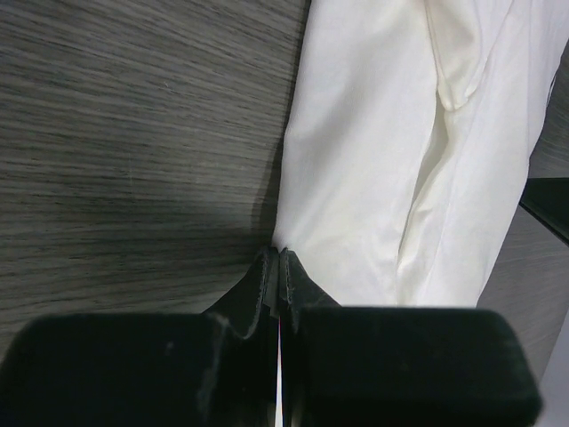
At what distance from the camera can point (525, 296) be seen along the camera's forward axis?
1.330 feet

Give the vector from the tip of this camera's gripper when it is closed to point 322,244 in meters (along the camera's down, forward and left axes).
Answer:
(-0.005, 0.010, -0.020)

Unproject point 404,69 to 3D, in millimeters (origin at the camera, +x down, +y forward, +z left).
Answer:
(-67, 160, -55)

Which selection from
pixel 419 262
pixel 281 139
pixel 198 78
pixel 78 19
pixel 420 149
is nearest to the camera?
pixel 78 19

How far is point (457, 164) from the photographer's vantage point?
0.665 ft

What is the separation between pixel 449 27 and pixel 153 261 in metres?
0.166

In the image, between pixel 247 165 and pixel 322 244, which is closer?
pixel 247 165

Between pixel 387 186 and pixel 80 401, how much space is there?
16.2cm

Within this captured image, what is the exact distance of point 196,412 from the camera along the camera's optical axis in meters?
0.030

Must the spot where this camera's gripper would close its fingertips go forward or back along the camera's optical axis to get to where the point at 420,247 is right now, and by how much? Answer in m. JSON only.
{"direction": "forward", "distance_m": 0.056}

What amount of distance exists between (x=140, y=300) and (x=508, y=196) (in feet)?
0.814

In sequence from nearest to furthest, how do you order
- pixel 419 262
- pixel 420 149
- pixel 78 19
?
pixel 78 19
pixel 420 149
pixel 419 262

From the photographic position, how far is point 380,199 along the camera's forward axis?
17.3cm

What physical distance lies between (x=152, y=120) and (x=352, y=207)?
0.095 m

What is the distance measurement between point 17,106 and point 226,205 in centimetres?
6.9

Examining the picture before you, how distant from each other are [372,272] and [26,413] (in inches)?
6.67

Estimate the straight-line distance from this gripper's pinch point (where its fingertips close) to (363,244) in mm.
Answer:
49

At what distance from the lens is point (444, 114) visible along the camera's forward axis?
0.187 metres

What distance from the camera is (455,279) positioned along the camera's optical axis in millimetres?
235

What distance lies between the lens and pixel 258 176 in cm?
14.0

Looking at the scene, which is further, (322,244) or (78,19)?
(322,244)

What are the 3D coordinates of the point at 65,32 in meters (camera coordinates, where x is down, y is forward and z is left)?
(-0.049, 0.092, 0.059)

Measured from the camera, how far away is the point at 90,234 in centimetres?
10.8

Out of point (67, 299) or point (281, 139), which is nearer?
point (67, 299)

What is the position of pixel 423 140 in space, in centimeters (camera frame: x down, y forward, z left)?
(-3.9, 18.0, -7.2)

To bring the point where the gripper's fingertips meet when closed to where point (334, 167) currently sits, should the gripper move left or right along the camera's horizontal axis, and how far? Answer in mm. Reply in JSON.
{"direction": "right", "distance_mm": 24}

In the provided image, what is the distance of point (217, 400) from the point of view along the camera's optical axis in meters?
0.036
